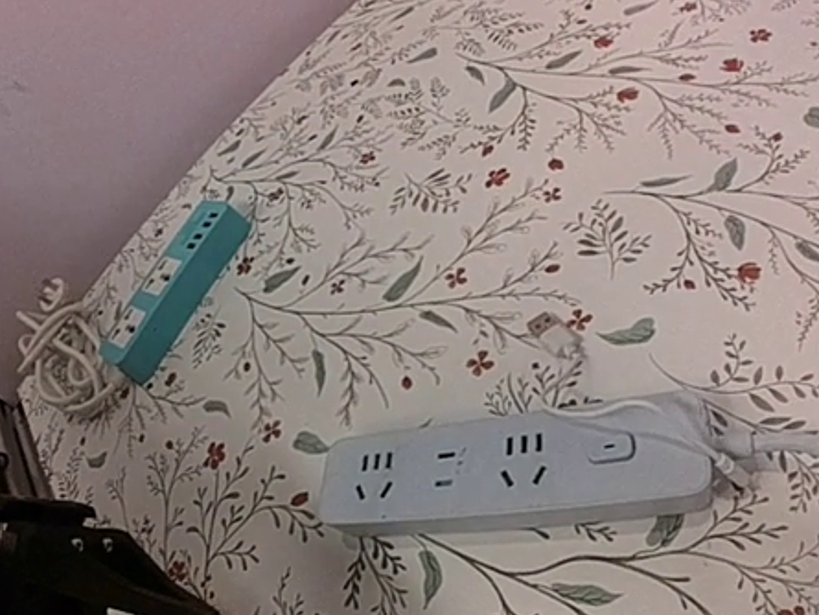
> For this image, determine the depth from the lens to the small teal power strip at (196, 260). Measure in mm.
476 millimeters.
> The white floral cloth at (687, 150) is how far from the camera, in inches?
12.3 inches.
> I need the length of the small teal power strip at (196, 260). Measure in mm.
156 millimeters.
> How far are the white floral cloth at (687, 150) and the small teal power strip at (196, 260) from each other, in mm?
360 millimeters.
